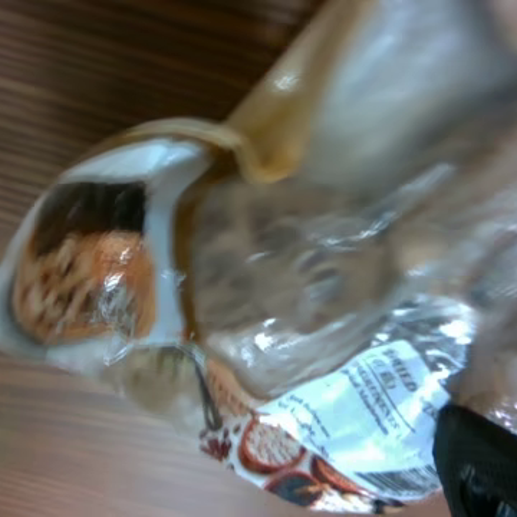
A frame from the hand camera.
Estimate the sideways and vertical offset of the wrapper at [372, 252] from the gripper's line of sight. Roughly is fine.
34 millimetres right / 31 millimetres up
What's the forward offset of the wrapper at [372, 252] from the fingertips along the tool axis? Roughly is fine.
Approximately 19 millimetres
